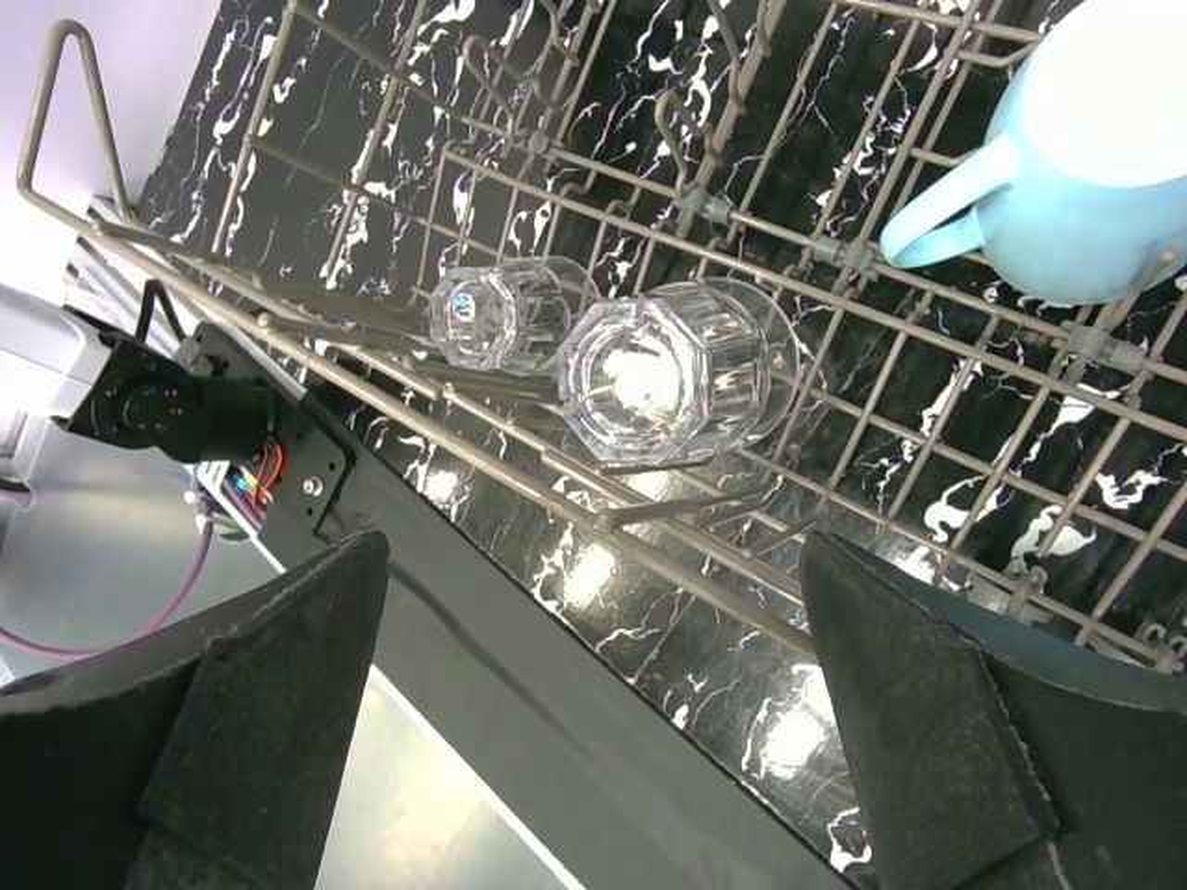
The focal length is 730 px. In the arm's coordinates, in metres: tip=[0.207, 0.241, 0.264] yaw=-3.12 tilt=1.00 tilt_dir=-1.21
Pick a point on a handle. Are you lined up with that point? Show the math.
Handle: pixel (913, 241)
Spot straight below the gripper: (618, 543)
Gap right in the image ≈ 0.051 m
Gap up in the image ≈ 0.110 m
Image right, in the arm's axes = (cos(yaw), sin(yaw)) = (cos(-3.12), sin(-3.12)) = (-1.000, -0.022)
Image up, in the arm's axes = (-sin(yaw), cos(yaw)) = (0.022, -1.000)
Move = gap right × image right + gap up × image up = 0.051 × (-1.000, -0.022) + 0.110 × (0.022, -1.000) = (-0.049, -0.111) m
Target = tip + move = (0.207, 0.241) + (-0.049, -0.111) = (0.158, 0.130) m
Length of the move = √((-0.049)² + (-0.111)²) = 0.121 m
Lined up (within 0.02 m)? 0.121 ≥ 0.02, so no
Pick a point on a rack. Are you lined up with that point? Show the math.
Rack: pixel (690, 212)
Spot straight below the gripper: (618, 543)
Gap right in the image ≈ -0.054 m (measured parallel to the ground, though from here the point appears right of the landing spot)
Gap up in the image ≈ 0.152 m
Image right, in the arm's axes = (cos(yaw), sin(yaw)) = (cos(-3.12), sin(-3.12)) = (-1.000, -0.022)
Image up, in the arm's axes = (-sin(yaw), cos(yaw)) = (0.022, -1.000)
Move = gap right × image right + gap up × image up = -0.054 × (-1.000, -0.022) + 0.152 × (0.022, -1.000) = (0.057, -0.151) m
Target = tip + move = (0.207, 0.241) + (0.057, -0.151) = (0.264, 0.090) m
Length of the move = √(0.057² + (-0.151)²) = 0.161 m
Lined up (within 0.02 m)? 0.161 ≥ 0.02, so no
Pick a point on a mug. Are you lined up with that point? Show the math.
Mug: pixel (1072, 190)
Spot straight below the gripper: (618, 543)
Gap right in the image ≈ 0.099 m
Gap up in the image ≈ 0.097 m
Image right, in the arm's axes = (cos(yaw), sin(yaw)) = (cos(-3.12), sin(-3.12)) = (-1.000, -0.022)
Image up, in the arm's axes = (-sin(yaw), cos(yaw)) = (0.022, -1.000)
Move = gap right × image right + gap up × image up = 0.099 × (-1.000, -0.022) + 0.097 × (0.022, -1.000) = (-0.097, -0.099) m
Target = tip + move = (0.207, 0.241) + (-0.097, -0.099) = (0.110, 0.142) m
Length of the move = √((-0.097)² + (-0.099)²) = 0.139 m
Lined up (within 0.02 m)? 0.139 ≥ 0.02, so no
